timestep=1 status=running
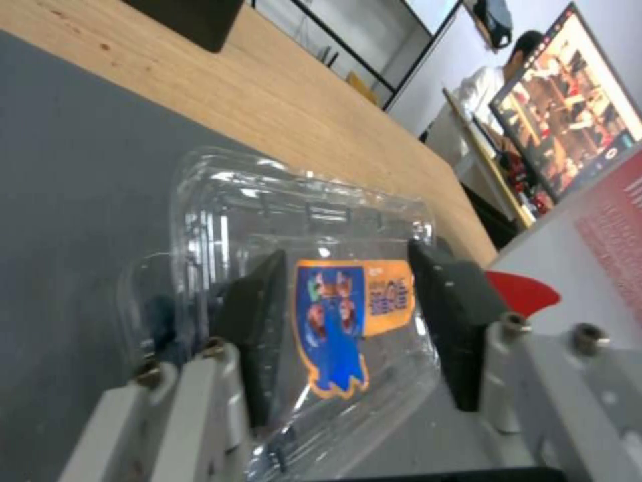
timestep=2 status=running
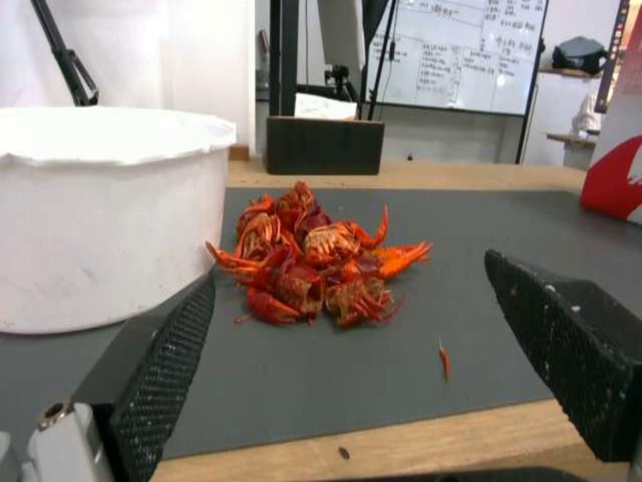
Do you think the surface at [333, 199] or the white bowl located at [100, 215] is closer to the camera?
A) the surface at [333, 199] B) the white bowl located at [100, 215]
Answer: B) the white bowl located at [100, 215]
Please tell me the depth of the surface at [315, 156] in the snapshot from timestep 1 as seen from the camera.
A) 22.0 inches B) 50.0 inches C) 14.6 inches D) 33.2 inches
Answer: C) 14.6 inches
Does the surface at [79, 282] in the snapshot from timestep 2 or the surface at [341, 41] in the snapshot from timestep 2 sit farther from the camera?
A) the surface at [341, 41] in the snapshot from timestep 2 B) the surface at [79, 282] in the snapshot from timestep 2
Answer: A) the surface at [341, 41] in the snapshot from timestep 2
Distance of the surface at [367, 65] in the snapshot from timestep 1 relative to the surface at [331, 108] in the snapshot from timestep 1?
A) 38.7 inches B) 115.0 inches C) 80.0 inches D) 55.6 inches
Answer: B) 115.0 inches
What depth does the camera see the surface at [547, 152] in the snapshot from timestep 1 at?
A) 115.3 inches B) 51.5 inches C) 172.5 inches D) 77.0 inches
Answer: B) 51.5 inches
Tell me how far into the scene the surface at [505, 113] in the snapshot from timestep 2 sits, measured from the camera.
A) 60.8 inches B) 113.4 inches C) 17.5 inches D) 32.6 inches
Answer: B) 113.4 inches
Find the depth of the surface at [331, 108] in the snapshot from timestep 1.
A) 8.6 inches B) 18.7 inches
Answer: B) 18.7 inches
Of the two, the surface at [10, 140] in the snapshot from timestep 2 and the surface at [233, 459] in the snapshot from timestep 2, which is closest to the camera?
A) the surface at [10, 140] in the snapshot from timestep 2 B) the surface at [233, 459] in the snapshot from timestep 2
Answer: B) the surface at [233, 459] in the snapshot from timestep 2
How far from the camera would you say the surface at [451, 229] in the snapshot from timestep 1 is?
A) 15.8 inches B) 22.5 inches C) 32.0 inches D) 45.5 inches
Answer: B) 22.5 inches
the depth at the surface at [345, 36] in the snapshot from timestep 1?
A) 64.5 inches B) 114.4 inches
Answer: B) 114.4 inches
